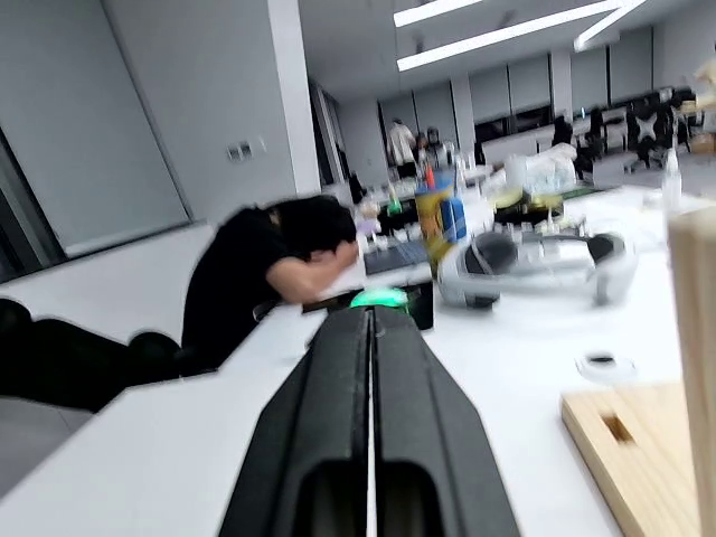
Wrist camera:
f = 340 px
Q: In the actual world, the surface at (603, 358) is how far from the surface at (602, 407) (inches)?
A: about 4.3 inches
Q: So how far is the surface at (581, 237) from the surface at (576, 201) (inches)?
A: about 27.2 inches
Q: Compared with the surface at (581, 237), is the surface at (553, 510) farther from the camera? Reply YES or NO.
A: NO
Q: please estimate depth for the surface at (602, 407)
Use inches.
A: about 11.9 inches
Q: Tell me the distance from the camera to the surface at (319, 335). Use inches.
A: about 3.1 inches
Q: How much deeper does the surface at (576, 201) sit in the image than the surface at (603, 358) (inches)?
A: about 30.9 inches
